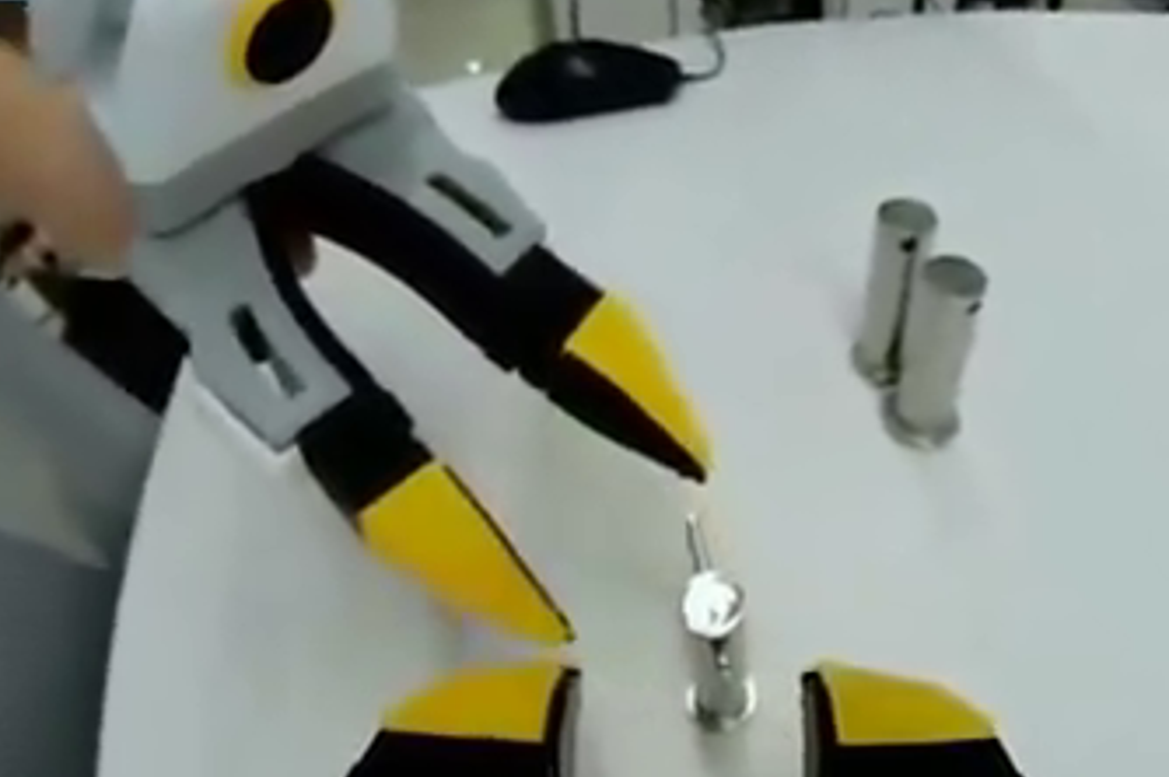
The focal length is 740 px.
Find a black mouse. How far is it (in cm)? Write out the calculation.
Location: (572, 78)
Opposite edges: (498, 91), (674, 62)
Apparent size = sqrt((674 - 498)^2 + (91 - 62)^2) = 178 px
Actual size: about 10.6 cm
Distance = focal length * actual size / apparent size = 740 * 10.6 / 178 = 44.1 cm
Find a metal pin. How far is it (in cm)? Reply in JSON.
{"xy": [719, 698], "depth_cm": 16.6}
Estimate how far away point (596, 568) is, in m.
0.21
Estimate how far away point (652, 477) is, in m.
0.23
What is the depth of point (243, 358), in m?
0.14
